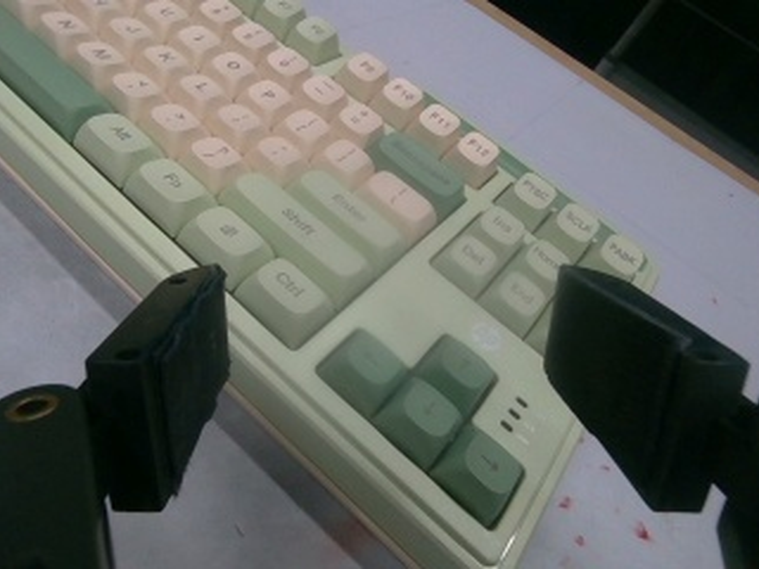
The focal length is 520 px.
Would cropping away the right half of this picture keep the part of the keyboard @ column 224, row 141 in view?

yes

If y increases upward from the bottom of the image, is the y of the Ctrl key @ column 281, row 295 minus the y of the green spacebar negative or positive?

negative

Name the side of the green spacebar where the Ctrl key @ column 281, row 295 is, right or left.

right

If I put my fingers on the right side of the Ctrl key @ column 281, row 295, from the camera's view, are they between the Ctrl key @ column 281, row 295 and the green spacebar?

no

After mirroring the image left-to-right, which would appear higher, the Ctrl key @ column 281, row 295 or the green spacebar?

the green spacebar

